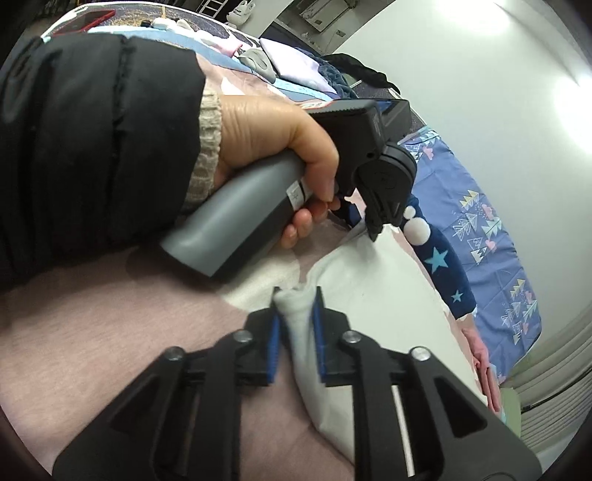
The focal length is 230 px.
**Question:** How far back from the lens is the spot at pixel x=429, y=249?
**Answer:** Approximately 16.2 in.

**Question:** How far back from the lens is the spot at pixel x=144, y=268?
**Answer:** Approximately 3.3 in.

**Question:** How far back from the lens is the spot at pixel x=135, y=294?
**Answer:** Approximately 3.0 in.

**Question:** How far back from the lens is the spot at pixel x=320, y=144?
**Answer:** Approximately 4.0 in.

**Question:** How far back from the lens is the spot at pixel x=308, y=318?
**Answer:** Approximately 4.0 in.

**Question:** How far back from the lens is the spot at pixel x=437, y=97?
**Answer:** Approximately 39.6 in.

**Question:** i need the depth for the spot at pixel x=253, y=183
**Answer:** It's roughly 3.8 in from the lens.

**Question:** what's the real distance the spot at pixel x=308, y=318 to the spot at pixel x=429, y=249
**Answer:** Somewhere around 16.2 in.

